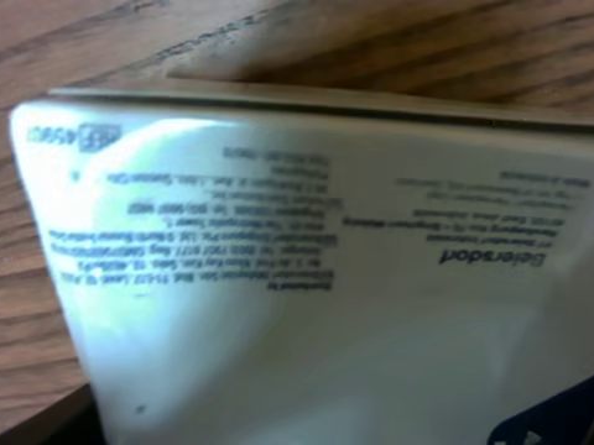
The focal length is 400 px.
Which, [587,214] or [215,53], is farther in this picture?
[215,53]

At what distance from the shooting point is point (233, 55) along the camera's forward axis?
7.8 cm

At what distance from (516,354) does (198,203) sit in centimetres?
5.0

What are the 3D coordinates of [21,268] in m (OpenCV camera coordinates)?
(-0.068, 0.011, 0.104)

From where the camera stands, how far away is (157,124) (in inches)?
1.87

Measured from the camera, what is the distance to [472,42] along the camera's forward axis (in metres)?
0.073

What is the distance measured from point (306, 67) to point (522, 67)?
0.137 feet

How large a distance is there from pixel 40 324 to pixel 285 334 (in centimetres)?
8.5

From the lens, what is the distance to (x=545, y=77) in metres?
0.074

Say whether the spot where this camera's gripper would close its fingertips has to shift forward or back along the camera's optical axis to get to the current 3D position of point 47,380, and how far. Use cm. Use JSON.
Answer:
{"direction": "forward", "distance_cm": 2.4}

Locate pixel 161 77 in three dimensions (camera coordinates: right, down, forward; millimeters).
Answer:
(-27, -29, 81)

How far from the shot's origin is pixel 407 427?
6.0cm

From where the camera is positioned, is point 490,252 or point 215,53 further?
point 215,53

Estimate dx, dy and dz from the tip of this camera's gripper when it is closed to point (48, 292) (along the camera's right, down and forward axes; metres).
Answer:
(-0.070, -0.017, 0.012)

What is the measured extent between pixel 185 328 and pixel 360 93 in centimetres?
5.3

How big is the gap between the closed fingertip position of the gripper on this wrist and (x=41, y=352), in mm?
79

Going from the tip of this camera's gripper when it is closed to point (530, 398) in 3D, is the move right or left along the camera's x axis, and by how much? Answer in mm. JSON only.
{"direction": "right", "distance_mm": 29}

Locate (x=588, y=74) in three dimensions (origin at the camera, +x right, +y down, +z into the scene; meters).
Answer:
(0.056, -0.028, 0.073)

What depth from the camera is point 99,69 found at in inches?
3.21

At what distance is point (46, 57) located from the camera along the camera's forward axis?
8.2 cm

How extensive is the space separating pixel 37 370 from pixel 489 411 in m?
0.118

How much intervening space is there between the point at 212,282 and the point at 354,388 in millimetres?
27

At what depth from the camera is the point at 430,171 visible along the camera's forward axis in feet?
0.160

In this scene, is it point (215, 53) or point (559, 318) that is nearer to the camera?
point (559, 318)

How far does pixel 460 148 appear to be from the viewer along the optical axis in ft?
0.157
